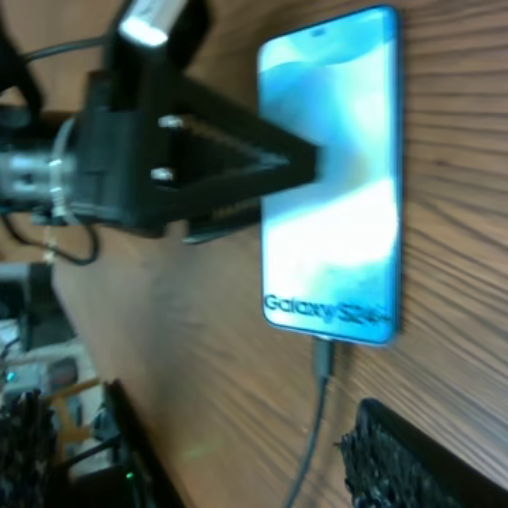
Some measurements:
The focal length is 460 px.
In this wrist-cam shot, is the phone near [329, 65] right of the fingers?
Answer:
yes
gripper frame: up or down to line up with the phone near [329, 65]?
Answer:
up
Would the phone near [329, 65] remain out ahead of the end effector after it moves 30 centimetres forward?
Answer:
no
